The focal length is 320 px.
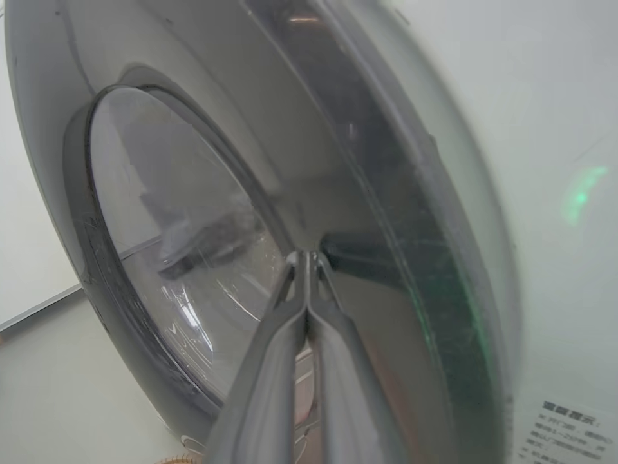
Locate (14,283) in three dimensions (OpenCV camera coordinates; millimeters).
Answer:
(-824, 142, 809)

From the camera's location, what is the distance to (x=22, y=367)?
2.462 ft

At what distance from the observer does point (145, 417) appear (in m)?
0.59

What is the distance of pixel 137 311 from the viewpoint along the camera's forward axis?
32.3cm

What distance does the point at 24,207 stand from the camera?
2.626 ft

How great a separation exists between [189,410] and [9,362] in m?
0.84

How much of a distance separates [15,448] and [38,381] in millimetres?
189

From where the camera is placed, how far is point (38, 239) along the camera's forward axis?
83.9 centimetres

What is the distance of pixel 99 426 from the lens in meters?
0.58

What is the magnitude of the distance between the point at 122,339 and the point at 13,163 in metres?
0.77

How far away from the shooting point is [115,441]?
0.55 m

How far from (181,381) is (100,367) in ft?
1.95

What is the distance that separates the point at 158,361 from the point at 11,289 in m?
0.83

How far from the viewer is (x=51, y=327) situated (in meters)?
0.90

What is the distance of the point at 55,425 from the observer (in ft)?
1.93

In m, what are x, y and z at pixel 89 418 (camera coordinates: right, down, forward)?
(-0.464, 0.392, 0.601)

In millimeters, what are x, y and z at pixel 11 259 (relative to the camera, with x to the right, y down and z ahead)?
(-814, 72, 794)
